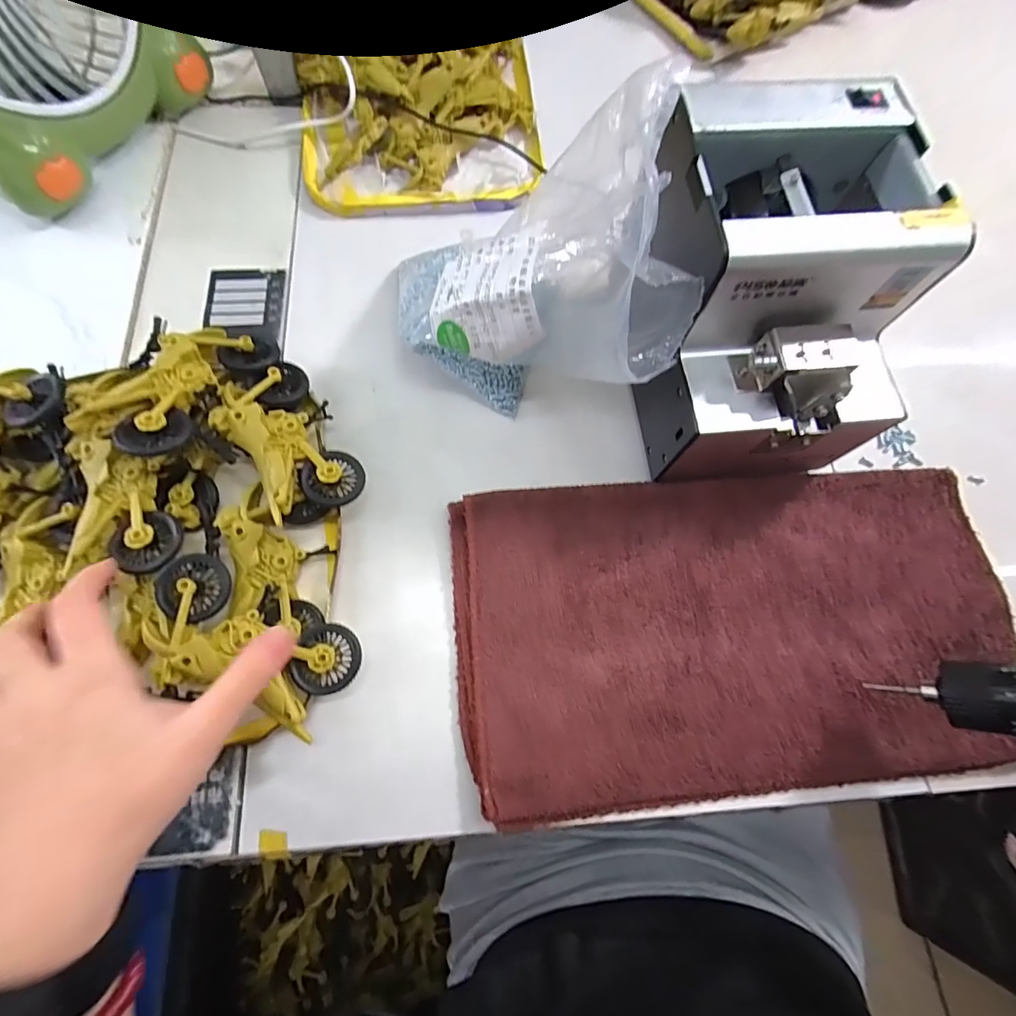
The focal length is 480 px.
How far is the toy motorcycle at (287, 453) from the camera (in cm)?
31.5
